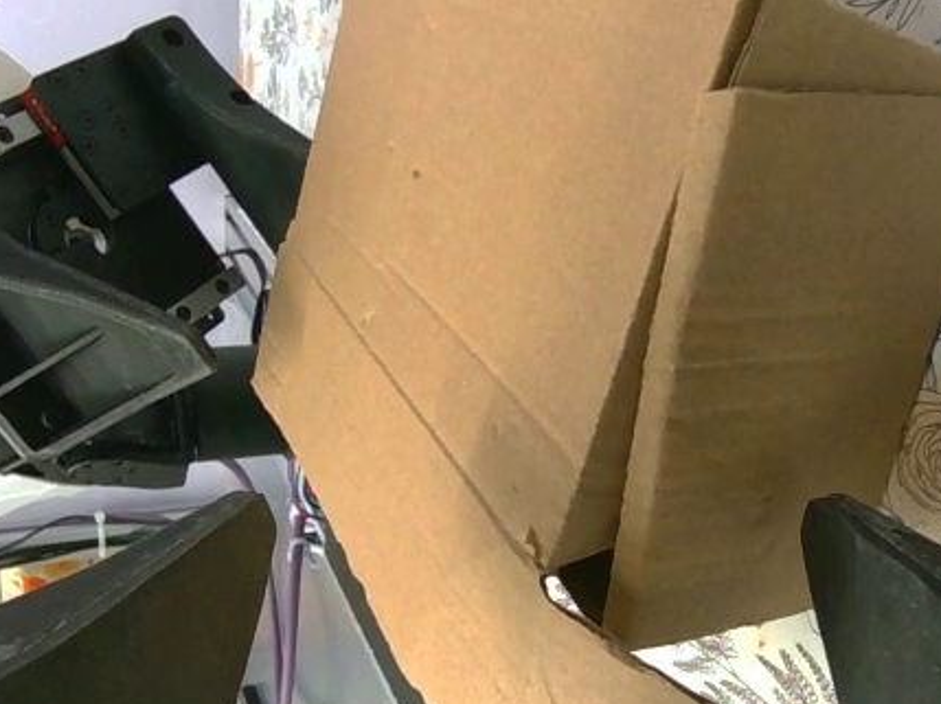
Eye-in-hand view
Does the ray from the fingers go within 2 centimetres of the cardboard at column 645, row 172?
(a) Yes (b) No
b
